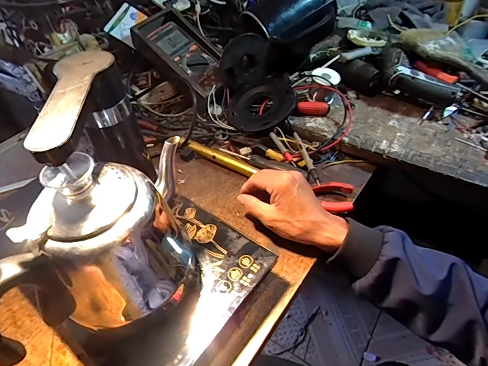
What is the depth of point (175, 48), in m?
0.633
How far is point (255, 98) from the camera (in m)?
0.579
